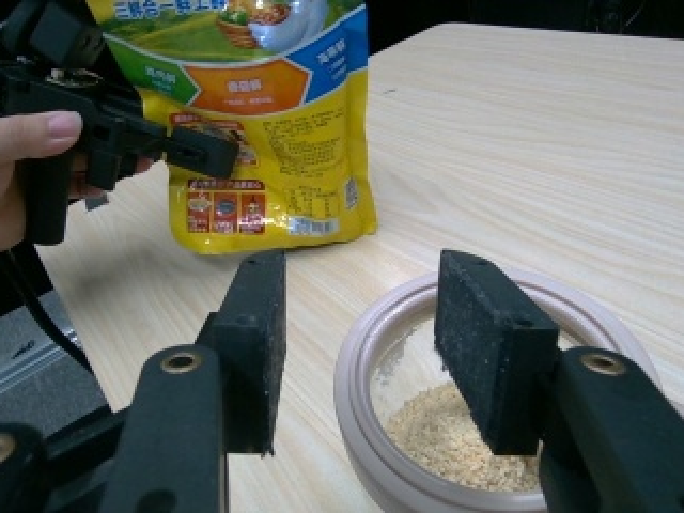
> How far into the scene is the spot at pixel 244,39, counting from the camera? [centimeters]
22.7
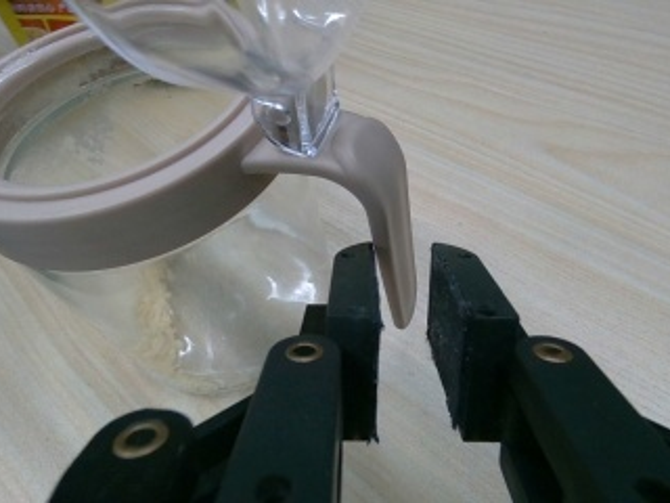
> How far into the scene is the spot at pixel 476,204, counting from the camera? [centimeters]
19.2
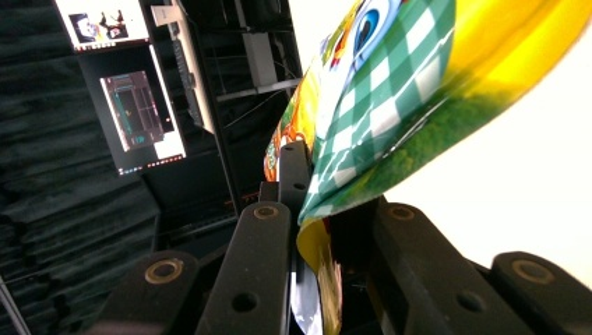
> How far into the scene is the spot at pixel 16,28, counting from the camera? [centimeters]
158.2
